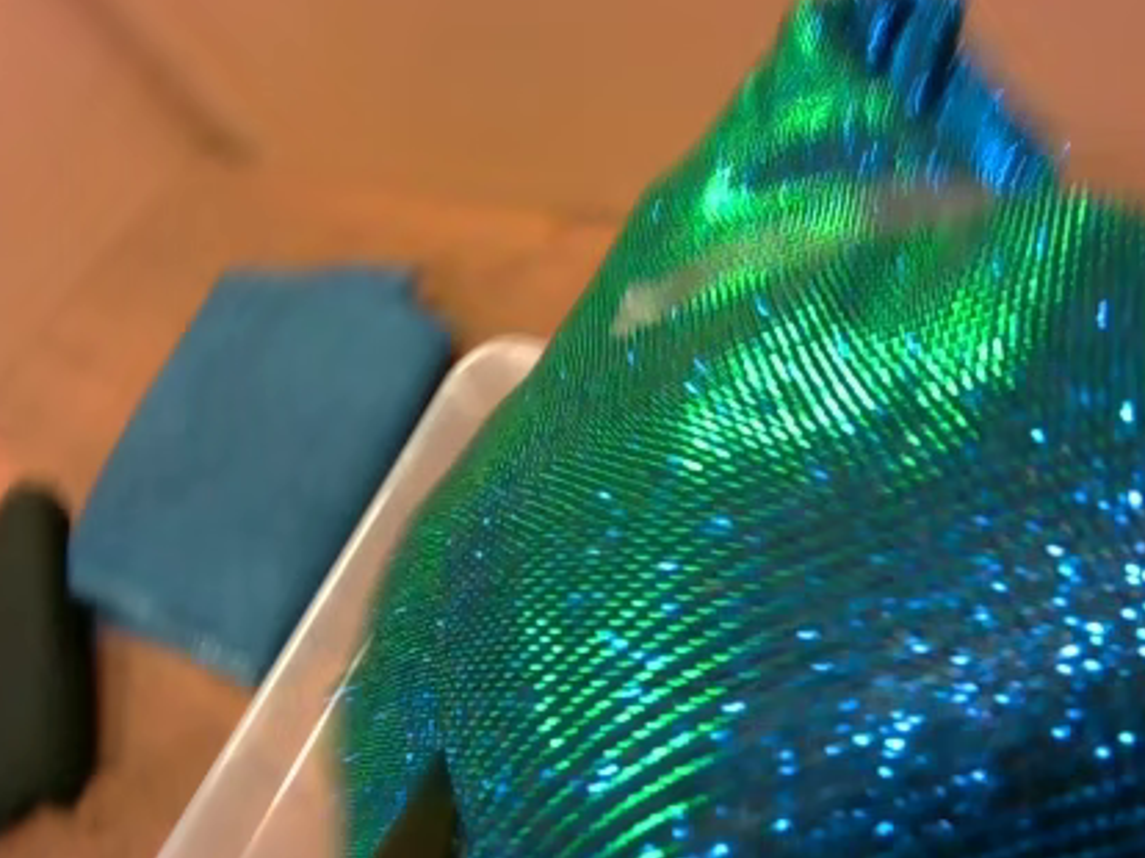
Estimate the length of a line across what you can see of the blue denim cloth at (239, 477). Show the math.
True size ≈ 29.8 cm
Edges: (145, 635), (364, 269)
Size in pixels = √((364 − 145)² + (635 − 269)²) = 427 px
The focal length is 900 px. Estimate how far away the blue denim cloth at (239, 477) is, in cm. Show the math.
Depth = focal length × true size ÷ size in pixels = 900 × 29.8 ÷ 427 = 62.8 cm
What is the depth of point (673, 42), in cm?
50.9
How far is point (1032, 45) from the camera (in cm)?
40.6
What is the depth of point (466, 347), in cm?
67.4
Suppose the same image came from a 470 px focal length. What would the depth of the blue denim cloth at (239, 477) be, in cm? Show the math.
Depth = focal length × true size ÷ size in pixels = 470 × 29.8 ÷ 427 = 32.8 cm
